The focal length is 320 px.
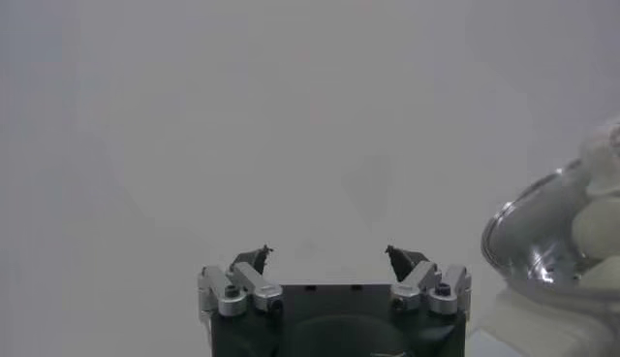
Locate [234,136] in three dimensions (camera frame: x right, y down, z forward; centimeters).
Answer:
(-12.8, -7.2, 53.0)

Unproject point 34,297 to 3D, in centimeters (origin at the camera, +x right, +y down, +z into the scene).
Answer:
(-43.2, 18.3, 49.1)

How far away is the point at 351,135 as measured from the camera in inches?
21.85

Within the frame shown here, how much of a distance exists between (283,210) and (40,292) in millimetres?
399

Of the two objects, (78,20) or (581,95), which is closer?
(78,20)

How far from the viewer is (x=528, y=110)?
59.2cm

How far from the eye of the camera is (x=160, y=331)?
513 millimetres

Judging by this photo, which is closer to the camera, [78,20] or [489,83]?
[78,20]

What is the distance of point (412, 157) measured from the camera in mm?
569

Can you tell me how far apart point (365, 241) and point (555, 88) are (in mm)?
464

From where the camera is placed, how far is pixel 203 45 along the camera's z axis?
530mm

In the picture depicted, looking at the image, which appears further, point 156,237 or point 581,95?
point 581,95

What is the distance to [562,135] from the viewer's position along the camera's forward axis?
0.59 meters

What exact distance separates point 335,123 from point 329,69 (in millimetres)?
96

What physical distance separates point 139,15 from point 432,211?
1.959ft

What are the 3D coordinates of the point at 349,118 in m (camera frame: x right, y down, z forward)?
(0.065, -0.106, 0.555)

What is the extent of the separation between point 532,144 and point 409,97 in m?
0.25

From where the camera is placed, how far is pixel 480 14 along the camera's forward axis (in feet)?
1.93

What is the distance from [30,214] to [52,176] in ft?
0.22

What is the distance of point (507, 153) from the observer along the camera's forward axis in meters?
0.59

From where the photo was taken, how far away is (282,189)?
53.7 centimetres
